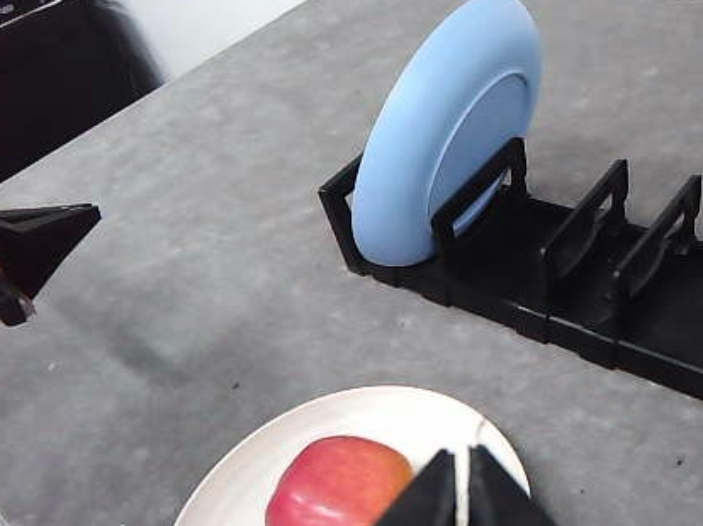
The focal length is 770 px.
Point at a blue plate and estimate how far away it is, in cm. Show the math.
Location: (466, 92)
Edges: (355, 242), (530, 15)
Span in the image = √((530 − 355)² + (242 − 15)²) = 287 px
Actual span ≈ 18.5 cm
Distance from the camera = focal length × actual span ÷ span in the image = 770 × 18.5 ÷ 287 = 49.6 cm
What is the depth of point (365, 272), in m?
0.594
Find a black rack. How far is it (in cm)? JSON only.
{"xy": [676, 309], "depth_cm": 49.5}
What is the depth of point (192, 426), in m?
0.516
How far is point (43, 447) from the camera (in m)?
0.528
